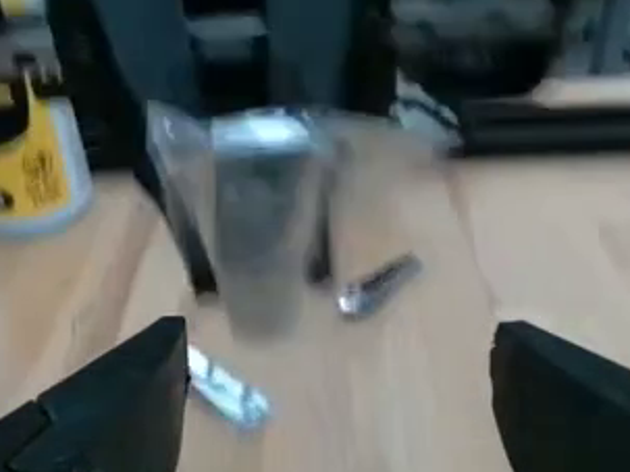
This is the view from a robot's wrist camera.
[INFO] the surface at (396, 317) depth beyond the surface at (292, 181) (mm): 303
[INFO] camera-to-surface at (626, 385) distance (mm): 81
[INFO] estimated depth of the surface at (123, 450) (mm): 73
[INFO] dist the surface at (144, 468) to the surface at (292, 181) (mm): 51
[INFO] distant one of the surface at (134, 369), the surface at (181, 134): surface at (181, 134)
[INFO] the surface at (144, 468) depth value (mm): 81
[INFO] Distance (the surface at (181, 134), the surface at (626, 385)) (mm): 71
